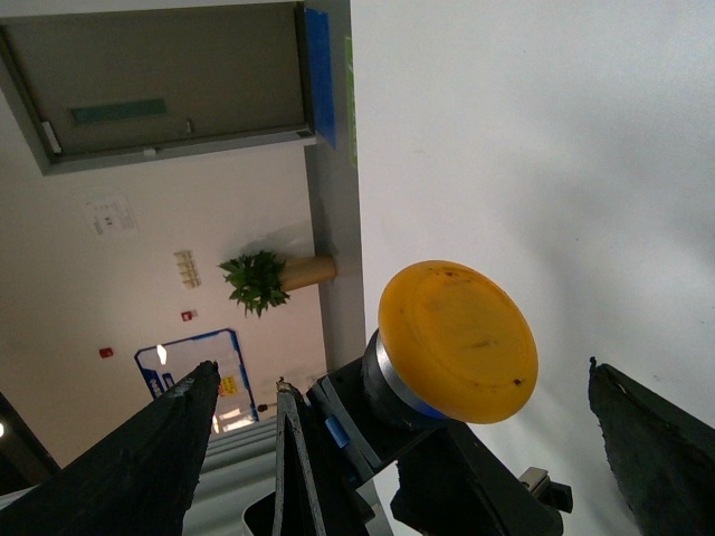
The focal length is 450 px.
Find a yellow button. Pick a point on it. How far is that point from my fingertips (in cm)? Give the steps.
Where the fingertips would meet: at (392, 372), depth ≈ 10.0 cm
Yellow button: at (458, 341), depth ≈ 8.8 cm
Forward = object depth - fingertip depth = 8.8 - 10.0 = -1.2 cm
Right of the fingertips ≈ 1.2 cm
Down from the fingertips ≈ -0.9 cm
Total distance = √(forward² + right² + down²) = √((-1.2)² + 1.2² + (-0.9)²) = 1.9 cm
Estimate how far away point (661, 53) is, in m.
0.133
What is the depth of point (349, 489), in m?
0.118
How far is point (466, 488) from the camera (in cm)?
14.0
